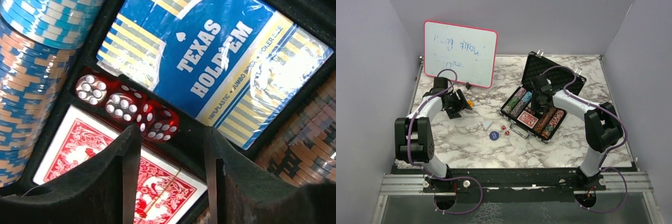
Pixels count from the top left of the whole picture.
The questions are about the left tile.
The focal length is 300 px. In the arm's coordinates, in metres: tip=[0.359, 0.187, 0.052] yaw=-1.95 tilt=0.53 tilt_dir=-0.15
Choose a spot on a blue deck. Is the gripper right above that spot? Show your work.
Blue deck: pixel (215, 40)
Where the gripper would land: (177, 123)
Offset right in the picture: about 0.019 m
Offset up in the picture: about 0.044 m
Picture right, in the arm's axes = (cos(yaw), sin(yaw)) = (cos(-1.95), sin(-1.95)) = (-0.370, -0.929)
Picture up, in the arm's axes = (-sin(yaw), cos(yaw)) = (0.929, -0.370)
Move = offset right * picture right + offset up * picture up = 0.019 * (-0.370, -0.929) + 0.044 * (0.929, -0.370) = (0.034, -0.034) m
Target = tip + move = (0.359, 0.187) + (0.034, -0.034) = (0.393, 0.153) m
Distance to move = sqrt(0.034^2 + (-0.034)^2) = 0.048 m
Lined up (within 0.02 m)? 0.048 >= 0.02, so no
